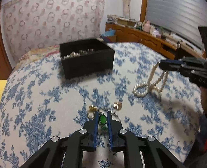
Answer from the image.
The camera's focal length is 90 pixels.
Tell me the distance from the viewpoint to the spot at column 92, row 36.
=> That's 202 centimetres.
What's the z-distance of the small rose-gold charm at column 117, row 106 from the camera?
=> About 16 centimetres from the camera.
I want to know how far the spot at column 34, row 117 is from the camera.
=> Depth: 13 centimetres.
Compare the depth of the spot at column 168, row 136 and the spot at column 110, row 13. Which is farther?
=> The spot at column 110, row 13 is the farther one.
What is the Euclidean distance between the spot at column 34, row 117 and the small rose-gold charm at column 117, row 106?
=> It comes to 16 centimetres.
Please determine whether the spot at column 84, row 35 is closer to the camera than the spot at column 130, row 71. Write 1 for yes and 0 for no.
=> 0
